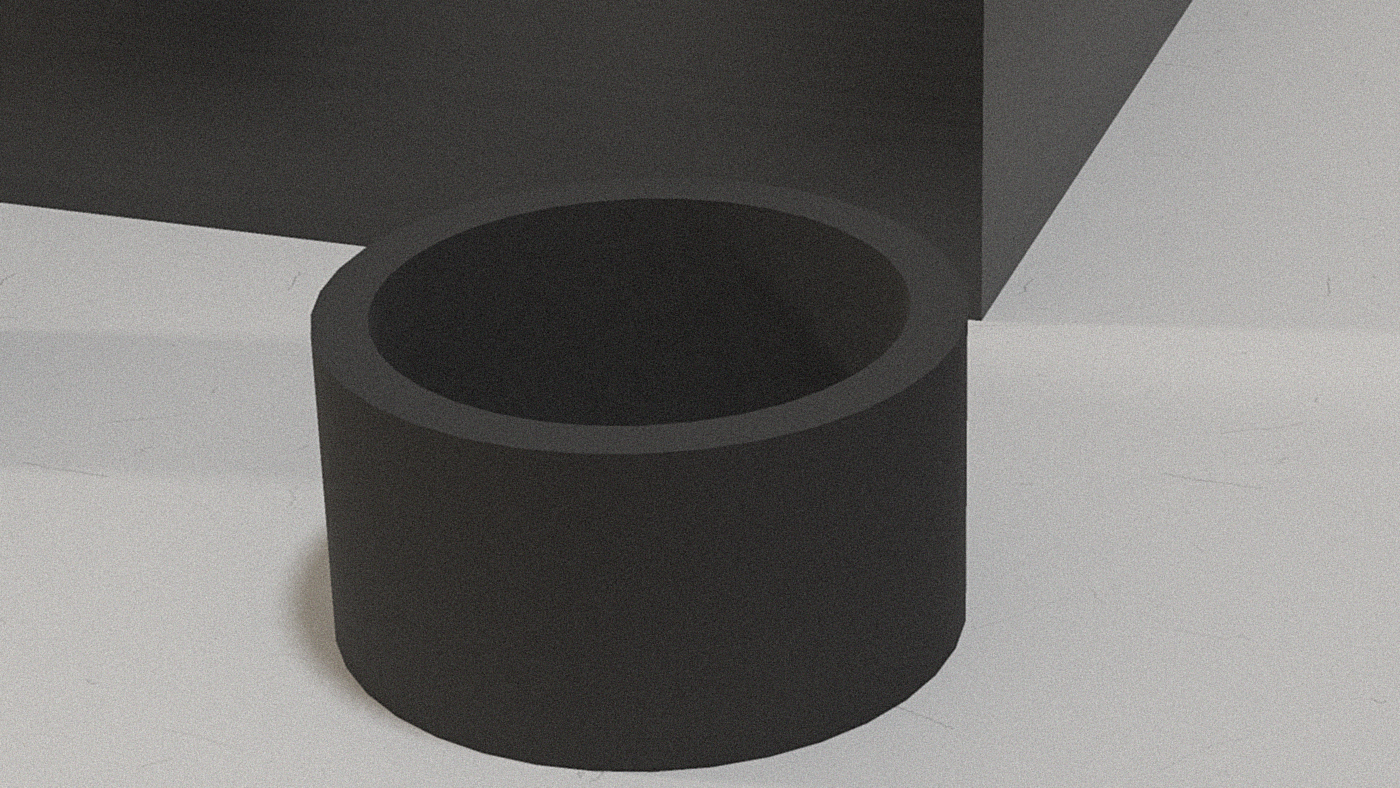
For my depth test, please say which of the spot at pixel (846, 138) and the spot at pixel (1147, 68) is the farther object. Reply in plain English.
The spot at pixel (1147, 68) is the more distant one.
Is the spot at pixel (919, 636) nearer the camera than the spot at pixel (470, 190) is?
yes
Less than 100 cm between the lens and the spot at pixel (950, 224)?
yes
